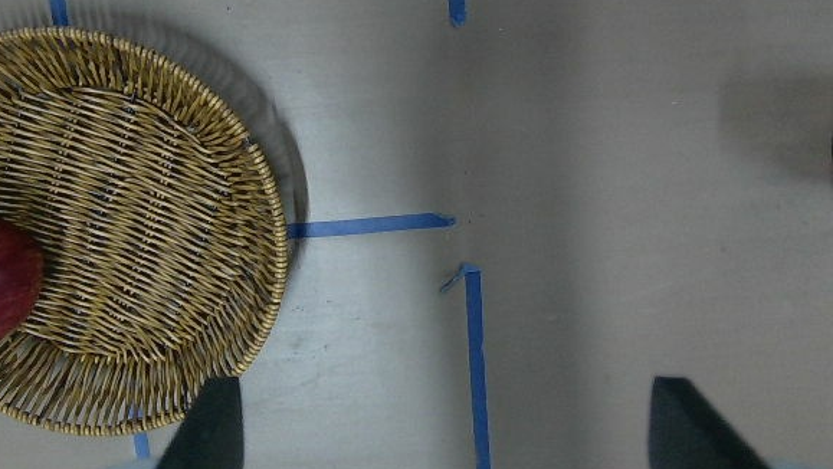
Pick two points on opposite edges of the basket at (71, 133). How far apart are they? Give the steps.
Real span ~ 24.7 cm
Edge pixels: (99, 33), (99, 435)
Span in the image = 435 - 33 = 402 px
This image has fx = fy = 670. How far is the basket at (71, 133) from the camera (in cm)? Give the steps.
Distance = focal length * real span / span in the image = 670 * 24.7 / 402 = 41.2 cm
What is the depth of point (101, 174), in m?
0.411
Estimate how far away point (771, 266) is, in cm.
42.5
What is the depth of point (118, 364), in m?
0.438
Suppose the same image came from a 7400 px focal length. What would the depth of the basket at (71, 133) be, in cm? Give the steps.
Distance = focal length * real span / span in the image = 7400 * 24.7 / 402 = 454.7 cm
